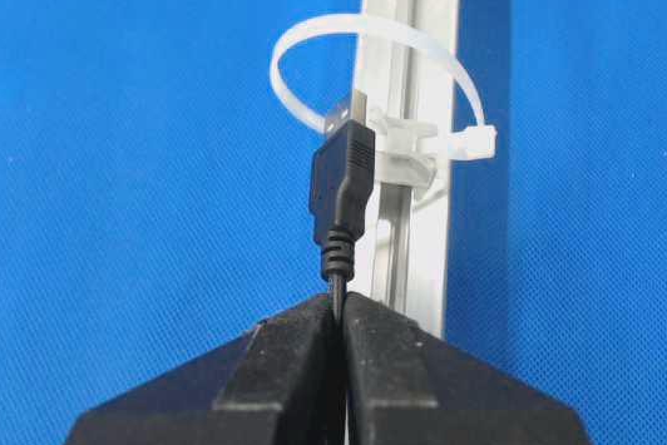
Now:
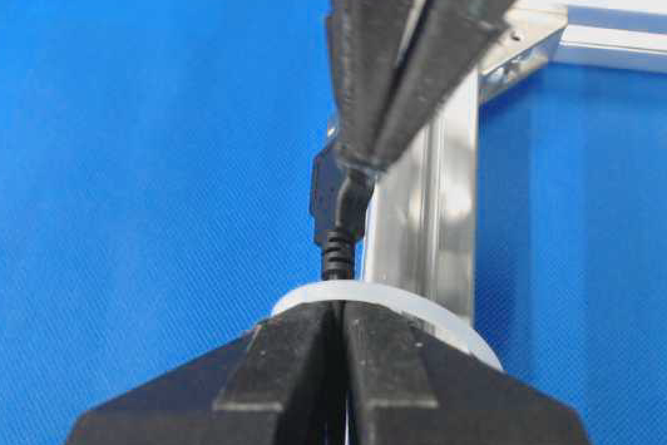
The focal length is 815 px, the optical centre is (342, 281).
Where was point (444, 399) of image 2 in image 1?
on the gripper
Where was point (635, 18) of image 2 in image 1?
out of view
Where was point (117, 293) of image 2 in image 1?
[132, 84]
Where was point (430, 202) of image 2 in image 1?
out of view
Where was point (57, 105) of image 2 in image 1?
out of view
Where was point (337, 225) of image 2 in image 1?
moved
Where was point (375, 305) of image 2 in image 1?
moved
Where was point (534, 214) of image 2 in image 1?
[514, 24]
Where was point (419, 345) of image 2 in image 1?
on the gripper
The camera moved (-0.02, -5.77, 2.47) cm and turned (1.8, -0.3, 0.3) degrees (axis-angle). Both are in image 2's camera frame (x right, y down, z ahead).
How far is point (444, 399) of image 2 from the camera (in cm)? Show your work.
Match in image 1: it moves with the camera, so can't triangulate
Depth by eye ≈ 10.0 cm
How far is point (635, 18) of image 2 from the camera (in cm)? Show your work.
Match in image 1: out of view, so can't triangulate
Depth by eye ≈ 26.1 cm
